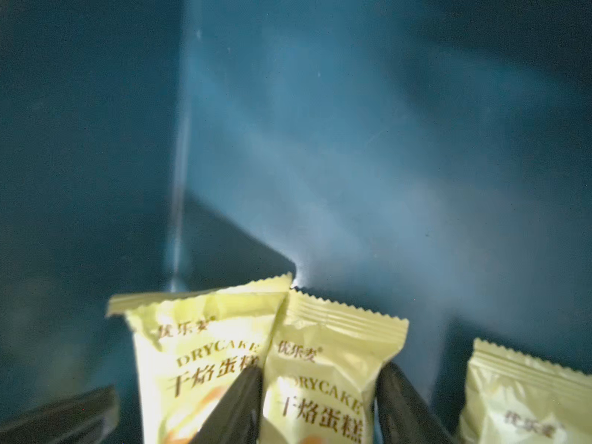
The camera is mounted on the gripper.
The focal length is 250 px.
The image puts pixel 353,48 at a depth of 9.5 centimeters.
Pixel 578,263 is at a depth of 9.2 centimeters.
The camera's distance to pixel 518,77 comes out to 8.9 centimeters.
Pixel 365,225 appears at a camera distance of 10.1 centimeters.
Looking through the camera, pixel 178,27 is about 9.9 centimeters away.
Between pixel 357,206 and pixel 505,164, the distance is 5.3 centimeters.
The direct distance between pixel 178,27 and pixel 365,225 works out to 10.4 centimeters.
